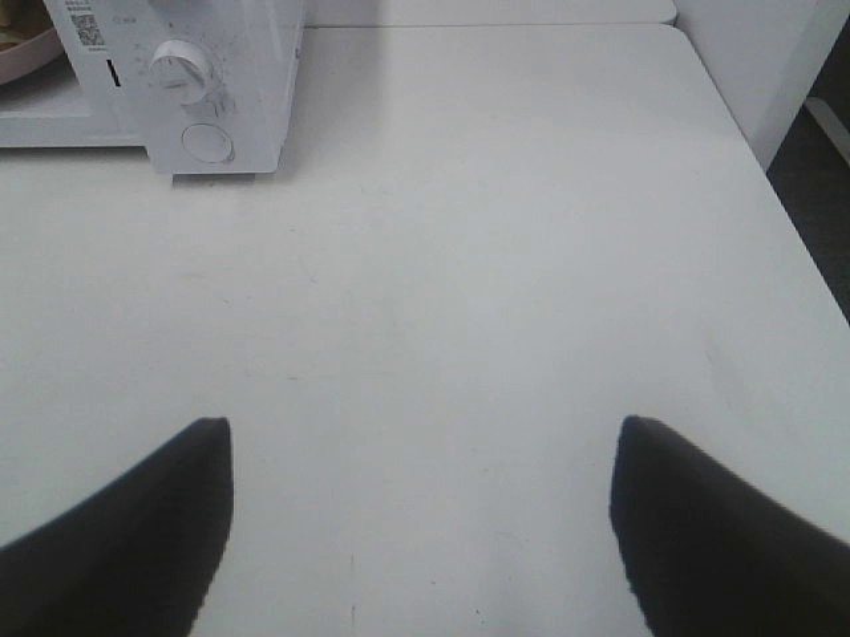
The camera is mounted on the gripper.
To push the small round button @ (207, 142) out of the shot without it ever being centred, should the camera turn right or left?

right

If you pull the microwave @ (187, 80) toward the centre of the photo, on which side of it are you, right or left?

right

